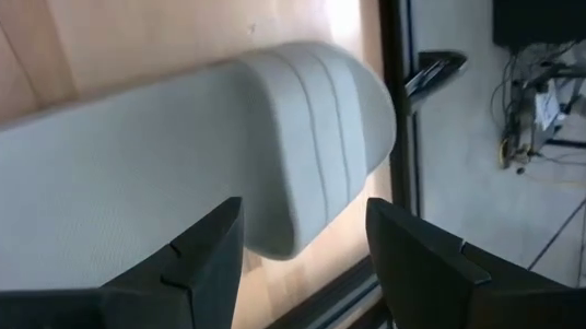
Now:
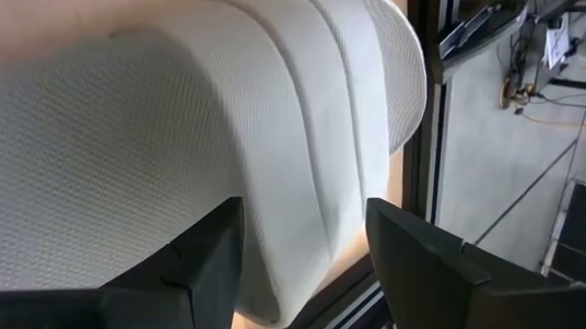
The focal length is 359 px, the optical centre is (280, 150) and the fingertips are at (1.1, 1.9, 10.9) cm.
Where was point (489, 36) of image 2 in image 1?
[446, 80]
